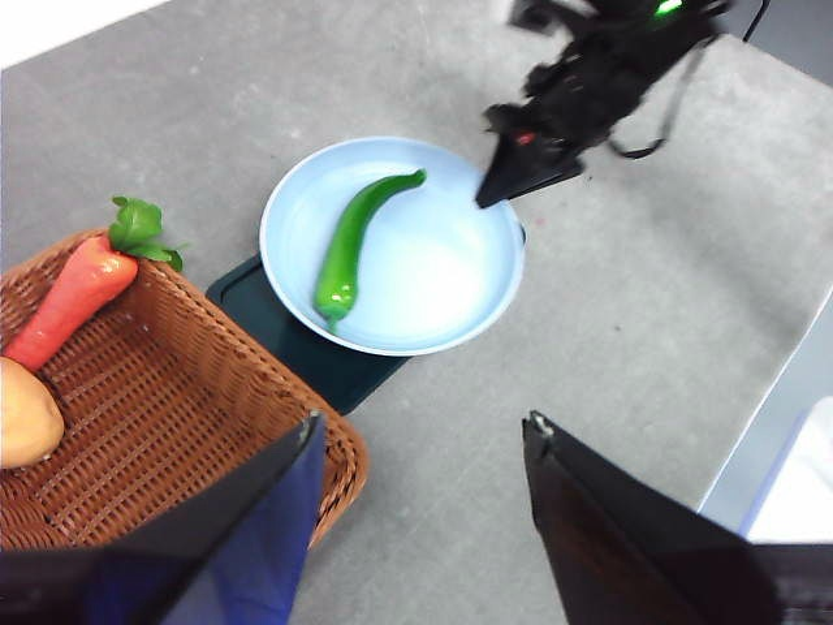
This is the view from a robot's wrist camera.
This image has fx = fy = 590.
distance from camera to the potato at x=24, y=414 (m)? 0.368 m.
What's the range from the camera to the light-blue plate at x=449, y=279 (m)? Depth: 0.523 m.
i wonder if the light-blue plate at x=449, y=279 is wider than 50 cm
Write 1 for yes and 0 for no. 0
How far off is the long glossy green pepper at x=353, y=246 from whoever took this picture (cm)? About 49.2 cm.
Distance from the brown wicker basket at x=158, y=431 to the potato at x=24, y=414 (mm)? It's about 82 mm.
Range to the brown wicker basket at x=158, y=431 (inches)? 16.5 in.
